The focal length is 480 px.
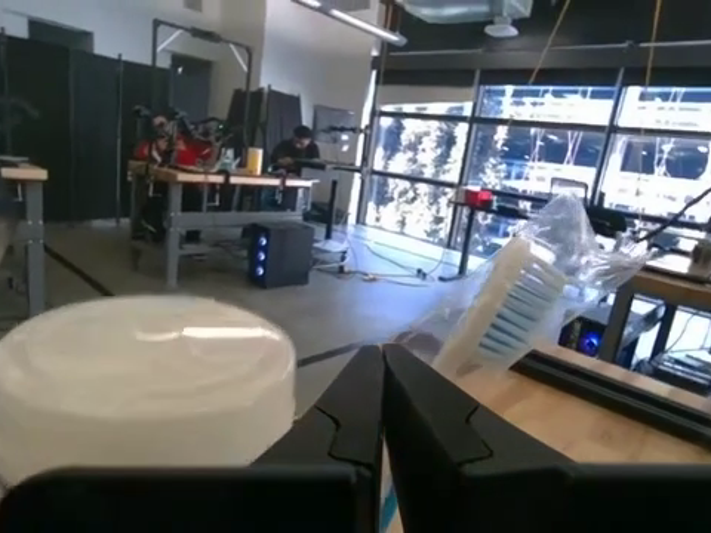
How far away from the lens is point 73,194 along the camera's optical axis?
15.436 feet

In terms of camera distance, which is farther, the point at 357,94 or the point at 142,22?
the point at 357,94

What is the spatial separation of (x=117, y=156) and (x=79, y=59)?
0.95 metres

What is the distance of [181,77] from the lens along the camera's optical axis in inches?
187.66

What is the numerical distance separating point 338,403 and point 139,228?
422.6 centimetres

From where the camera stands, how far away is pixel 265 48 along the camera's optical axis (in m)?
5.07

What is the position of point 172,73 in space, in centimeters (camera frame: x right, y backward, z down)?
(-182.2, -470.5, -192.1)

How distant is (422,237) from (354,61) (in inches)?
87.48

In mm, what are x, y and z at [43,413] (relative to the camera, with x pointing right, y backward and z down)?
(-88, -131, 42)

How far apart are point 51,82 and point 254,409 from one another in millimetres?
5473

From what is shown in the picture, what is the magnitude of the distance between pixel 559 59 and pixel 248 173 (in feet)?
10.52

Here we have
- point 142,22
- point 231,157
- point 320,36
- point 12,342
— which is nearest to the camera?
point 12,342

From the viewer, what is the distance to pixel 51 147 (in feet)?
14.89

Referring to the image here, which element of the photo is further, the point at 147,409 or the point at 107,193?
the point at 107,193

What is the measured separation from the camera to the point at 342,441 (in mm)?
63

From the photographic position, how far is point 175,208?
3.42 meters

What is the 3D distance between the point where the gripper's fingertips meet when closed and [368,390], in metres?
0.03

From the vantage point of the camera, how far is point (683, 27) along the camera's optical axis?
158.45 inches

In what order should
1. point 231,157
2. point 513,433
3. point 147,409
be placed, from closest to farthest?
point 513,433 → point 147,409 → point 231,157

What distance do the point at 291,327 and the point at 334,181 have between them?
245.7cm

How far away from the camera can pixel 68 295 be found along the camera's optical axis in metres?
3.12

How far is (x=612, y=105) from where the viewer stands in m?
4.40

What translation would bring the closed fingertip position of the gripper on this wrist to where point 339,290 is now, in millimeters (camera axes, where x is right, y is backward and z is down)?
(-144, -3986, 189)

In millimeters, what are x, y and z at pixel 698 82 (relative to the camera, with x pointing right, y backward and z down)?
(2808, -3995, -1511)

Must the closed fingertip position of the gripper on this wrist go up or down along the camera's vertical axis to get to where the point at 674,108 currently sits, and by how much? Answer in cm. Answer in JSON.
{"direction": "up", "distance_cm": 135.1}

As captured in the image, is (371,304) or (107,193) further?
(107,193)

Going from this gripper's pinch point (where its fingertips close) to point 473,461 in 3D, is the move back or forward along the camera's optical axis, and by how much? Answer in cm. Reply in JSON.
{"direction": "back", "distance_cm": 5.1}
